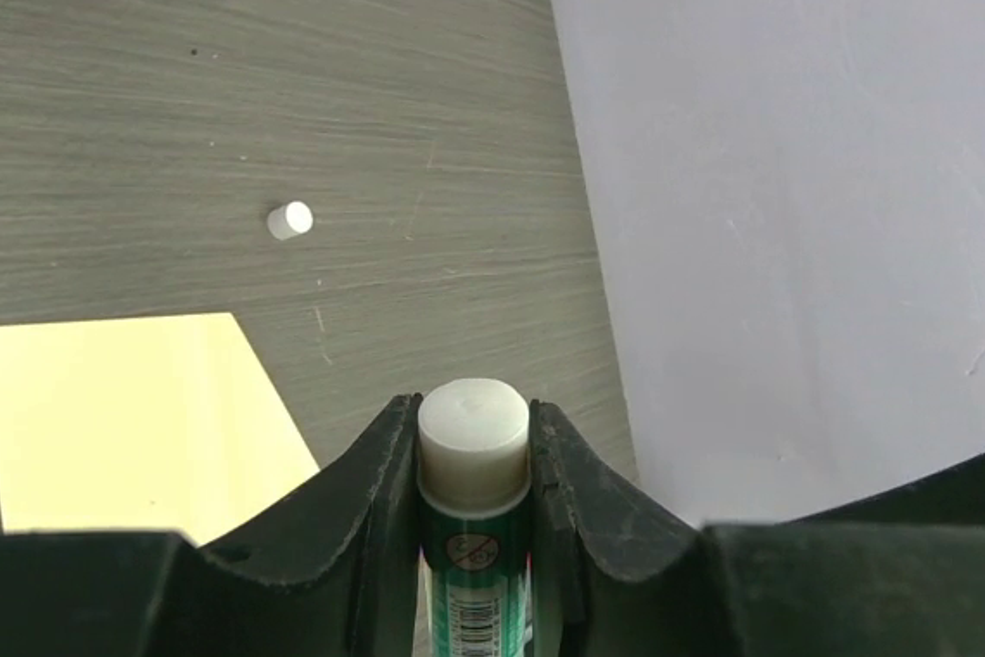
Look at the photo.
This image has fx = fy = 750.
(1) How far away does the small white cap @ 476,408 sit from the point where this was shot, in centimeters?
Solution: I'd say 11.7 centimeters.
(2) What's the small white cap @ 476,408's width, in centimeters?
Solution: I'd put it at 1.6 centimeters.
